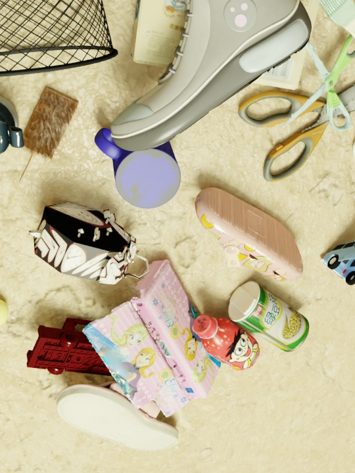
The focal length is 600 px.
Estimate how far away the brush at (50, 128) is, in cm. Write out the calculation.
Edge pixels: (63, 93), (29, 161)
True span across the view: about 9.5 cm
Span in the image = sqrt((63 - 29)^2 + (161 - 93)^2) = 76 px
Distance = focal length * true span / span in the image = 600 * 9.5 / 76 = 75.0 cm
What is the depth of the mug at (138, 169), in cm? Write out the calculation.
Edge pixels: (96, 144), (170, 144)
True span across the view: about 9.4 cm
Span in the image = 170 - 96 = 74 px
Distance = focal length * true span / span in the image = 600 * 9.4 / 74 = 76.2 cm
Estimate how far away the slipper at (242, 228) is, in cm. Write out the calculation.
Edge pixels: (195, 208), (302, 267)
True span across the view: about 17.5 cm
Span in the image = sqrt((302 - 195)^2 + (267 - 208)^2) = 122 px
Distance = focal length * true span / span in the image = 600 * 17.5 / 122 = 86.1 cm
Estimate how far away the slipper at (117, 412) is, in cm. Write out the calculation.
Edge pixels: (58, 393), (178, 436)
True span across the view: about 20.3 cm
Span in the image = sqrt((178 - 58)^2 + (436 - 393)^2) = 127 px
Distance = focal length * true span / span in the image = 600 * 20.3 / 127 = 95.9 cm
